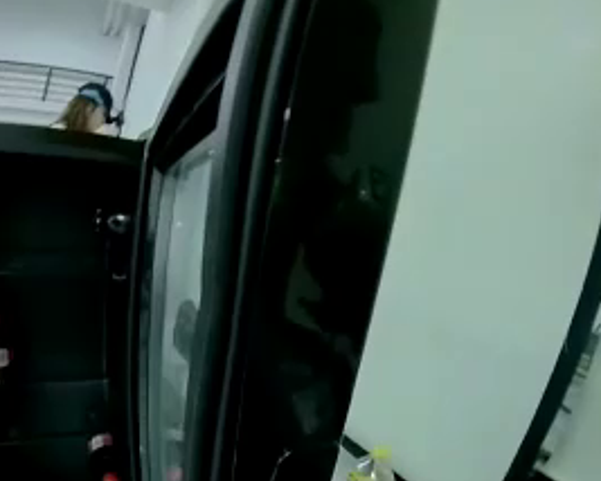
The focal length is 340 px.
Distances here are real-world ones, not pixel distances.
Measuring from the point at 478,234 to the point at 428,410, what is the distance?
35.5 cm

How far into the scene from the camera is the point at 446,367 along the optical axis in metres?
0.583

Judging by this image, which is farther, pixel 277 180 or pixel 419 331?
pixel 419 331

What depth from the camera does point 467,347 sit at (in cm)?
56.0

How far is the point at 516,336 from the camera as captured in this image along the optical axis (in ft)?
1.627

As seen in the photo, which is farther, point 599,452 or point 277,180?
point 599,452

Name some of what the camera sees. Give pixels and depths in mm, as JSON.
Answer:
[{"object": "door", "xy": [275, 189], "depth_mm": 96}, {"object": "fridge", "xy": [5, 371], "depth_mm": 496}]

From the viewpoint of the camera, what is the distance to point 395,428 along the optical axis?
642mm

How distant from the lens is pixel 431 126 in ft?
2.365

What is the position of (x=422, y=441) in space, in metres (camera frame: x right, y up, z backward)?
(0.252, -0.398, -0.581)

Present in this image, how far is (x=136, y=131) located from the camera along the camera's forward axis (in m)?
2.678

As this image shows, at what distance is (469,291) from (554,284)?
6.04 inches

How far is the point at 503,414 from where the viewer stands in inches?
18.70

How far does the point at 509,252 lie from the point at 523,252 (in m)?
0.024

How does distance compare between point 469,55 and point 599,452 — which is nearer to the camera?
point 599,452

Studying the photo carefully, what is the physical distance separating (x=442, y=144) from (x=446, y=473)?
666 millimetres

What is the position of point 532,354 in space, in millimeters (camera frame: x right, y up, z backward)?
(381, -164, -466)

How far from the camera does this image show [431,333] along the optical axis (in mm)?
627
